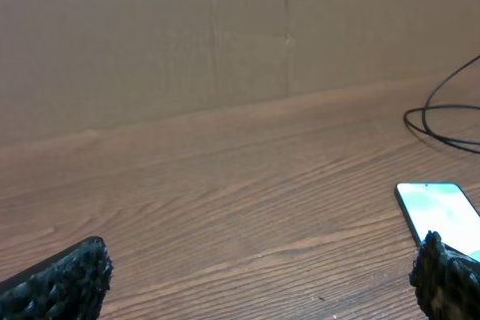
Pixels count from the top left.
Is 6 inches more than the distance from the fingertips to the phone?
=> no
